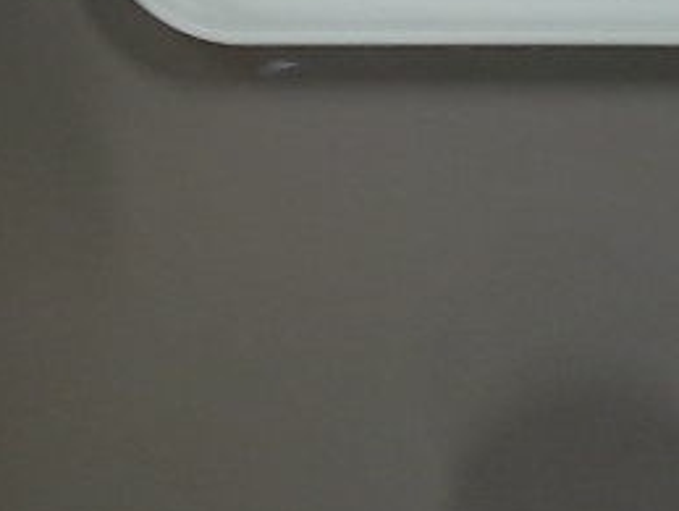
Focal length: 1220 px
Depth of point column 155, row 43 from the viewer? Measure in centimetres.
It's about 30.3 cm away.

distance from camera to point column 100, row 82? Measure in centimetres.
Estimated at 30.1 cm.

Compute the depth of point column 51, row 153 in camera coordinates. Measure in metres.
It's roughly 0.299 m from the lens.

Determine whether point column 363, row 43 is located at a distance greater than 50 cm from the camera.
No.

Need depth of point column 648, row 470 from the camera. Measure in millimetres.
Around 323 mm.

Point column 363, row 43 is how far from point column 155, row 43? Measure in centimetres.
5.3 cm

